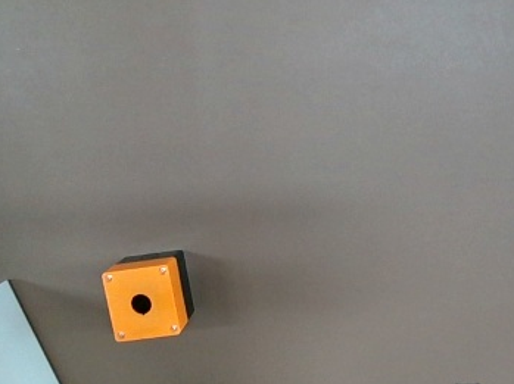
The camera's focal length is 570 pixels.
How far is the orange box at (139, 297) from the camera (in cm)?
59.1
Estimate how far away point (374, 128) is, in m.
0.616
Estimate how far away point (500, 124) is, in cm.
61.2
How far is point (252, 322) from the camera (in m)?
0.656
